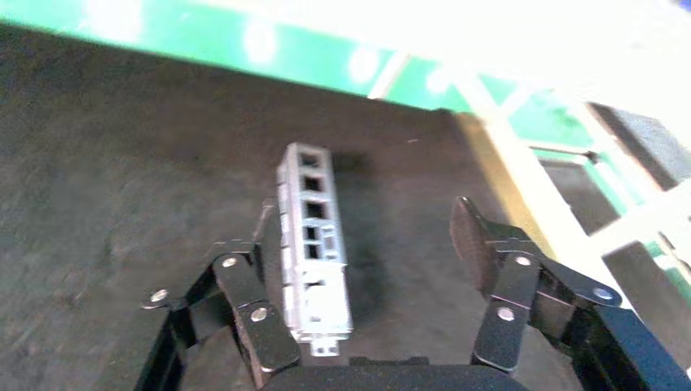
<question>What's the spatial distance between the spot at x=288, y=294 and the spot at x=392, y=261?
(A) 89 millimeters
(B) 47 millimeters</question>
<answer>A</answer>
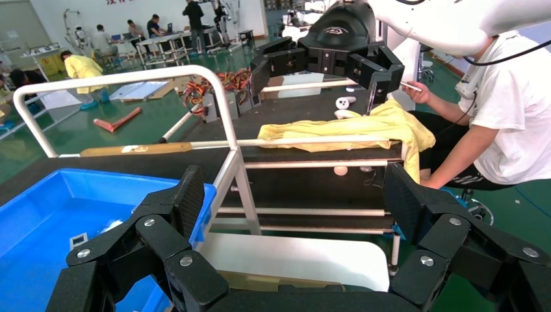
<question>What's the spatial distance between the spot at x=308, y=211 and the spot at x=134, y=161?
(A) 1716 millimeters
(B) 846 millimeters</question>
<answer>B</answer>
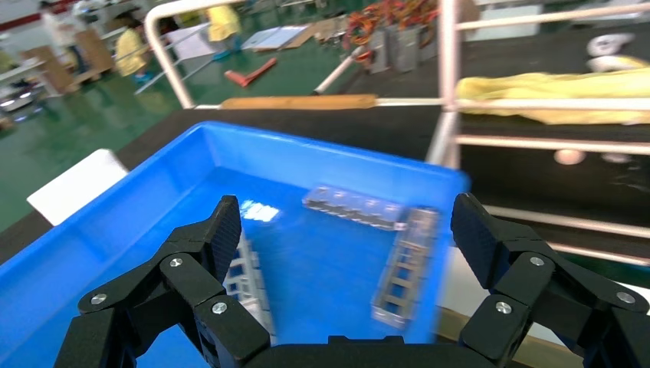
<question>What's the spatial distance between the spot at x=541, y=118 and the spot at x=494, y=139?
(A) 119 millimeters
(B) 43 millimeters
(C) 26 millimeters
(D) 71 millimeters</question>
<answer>A</answer>
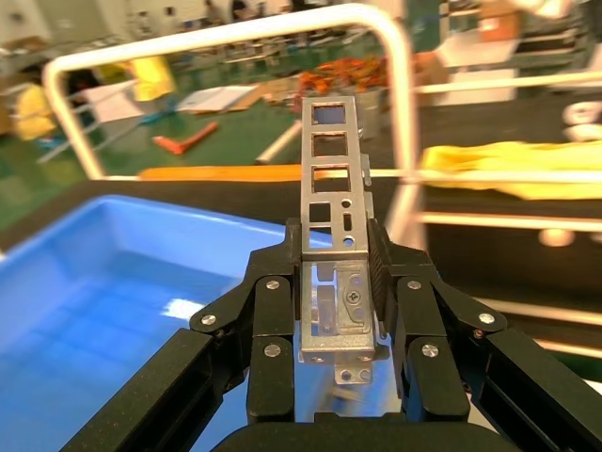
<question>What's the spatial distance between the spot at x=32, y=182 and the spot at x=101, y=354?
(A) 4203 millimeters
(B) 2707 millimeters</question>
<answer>A</answer>
